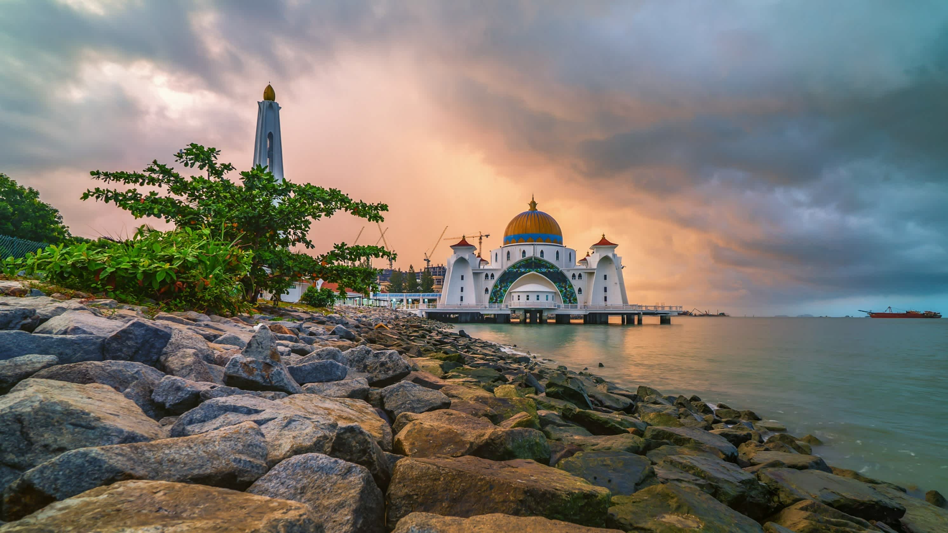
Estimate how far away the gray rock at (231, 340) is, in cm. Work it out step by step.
Edge pixels: (216, 338), (246, 344)
Physical span ≈ 28.4 cm
Span in pixels = √((246 - 216)² + (344 - 338)²) = 31 px
Focal length ≈ 450 px
Distance from the camera = focal length · physical span / span in pixels = 450 · 28.4 / 31 = 412.3 cm
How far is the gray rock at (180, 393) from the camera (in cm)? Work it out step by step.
Edge pixels: (151, 396), (218, 386)
Physical span ≈ 36.9 cm
Span in pixels = √((218 - 151)² + (396 - 386)²) = 68 px
Distance from the camera = focal length · physical span / span in pixels = 450 · 36.9 / 68 = 244.2 cm
